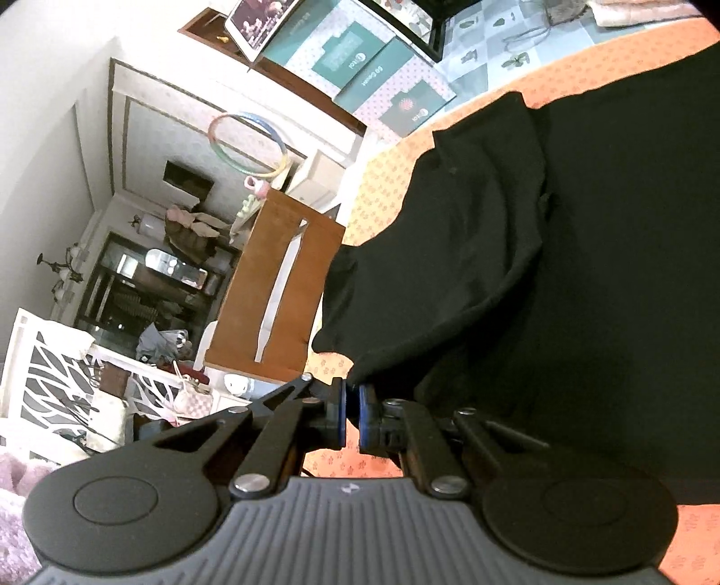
How much more distant from the viewpoint is the orange cloth at (373, 197) than the black garment at (562, 252) in cm? -> Roughly 32.5 cm.
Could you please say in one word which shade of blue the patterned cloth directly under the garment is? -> Orange
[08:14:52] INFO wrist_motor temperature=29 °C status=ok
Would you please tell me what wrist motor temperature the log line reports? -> The log line reports a wrist motor temperature of 29 °C.
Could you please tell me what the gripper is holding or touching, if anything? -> Part of the black garment
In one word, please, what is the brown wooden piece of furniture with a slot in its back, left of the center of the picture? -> Chair
Give the range difference of the point at (141, 142) relative to the point at (367, 320). Answer in cm. -> Roughly 264.1 cm.
